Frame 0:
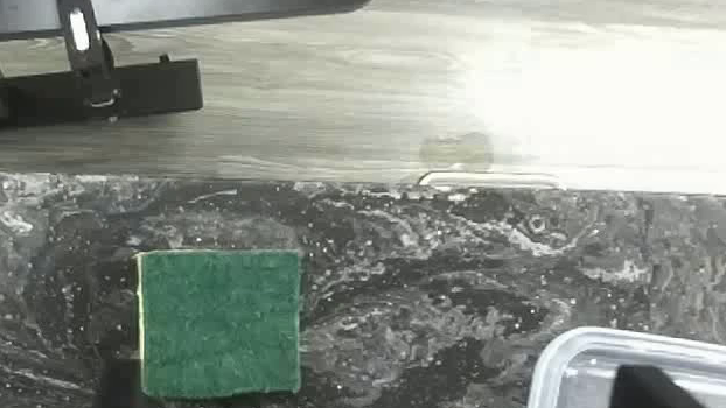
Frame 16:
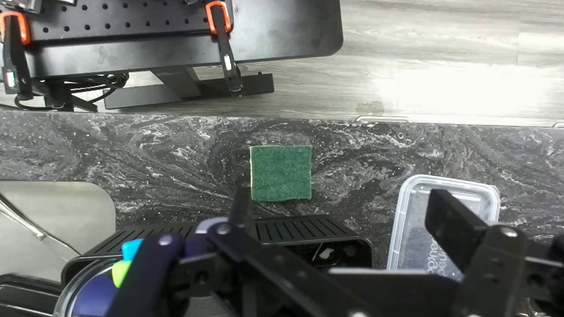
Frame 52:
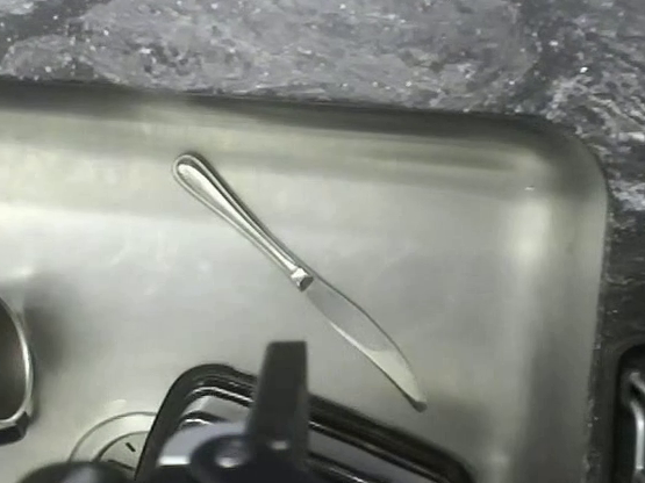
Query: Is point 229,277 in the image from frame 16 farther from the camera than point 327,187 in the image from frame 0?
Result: no
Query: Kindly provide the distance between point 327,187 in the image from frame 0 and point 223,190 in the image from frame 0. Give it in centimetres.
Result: 5.5 cm
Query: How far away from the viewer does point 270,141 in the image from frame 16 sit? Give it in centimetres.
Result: 43.9 cm
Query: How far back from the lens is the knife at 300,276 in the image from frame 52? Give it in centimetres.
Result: 56.2 cm
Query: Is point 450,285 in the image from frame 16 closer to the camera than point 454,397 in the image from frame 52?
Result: yes
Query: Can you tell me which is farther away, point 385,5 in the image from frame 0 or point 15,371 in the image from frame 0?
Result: point 385,5 in the image from frame 0
